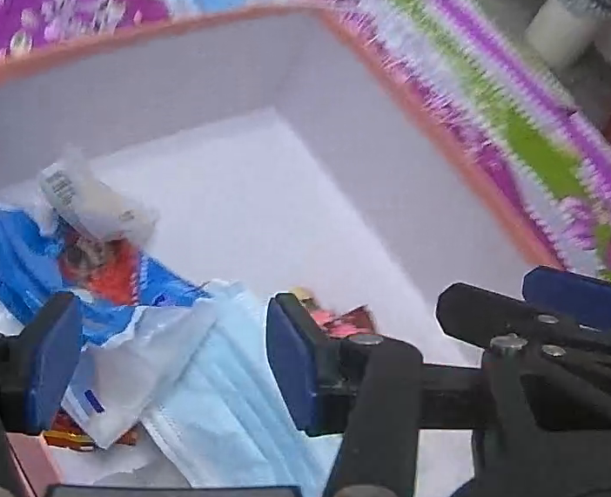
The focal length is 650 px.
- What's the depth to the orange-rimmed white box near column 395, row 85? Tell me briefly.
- About 17.2 in from the camera.
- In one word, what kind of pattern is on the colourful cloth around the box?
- Floral
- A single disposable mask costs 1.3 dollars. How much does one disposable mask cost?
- 1.3 dollars
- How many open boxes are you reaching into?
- Just one
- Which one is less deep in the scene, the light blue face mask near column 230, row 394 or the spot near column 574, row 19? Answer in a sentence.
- The light blue face mask is in front.
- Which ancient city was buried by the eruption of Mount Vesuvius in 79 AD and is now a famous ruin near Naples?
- Pompeii
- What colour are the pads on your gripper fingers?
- The pads on my gripper fingers are dark blue.
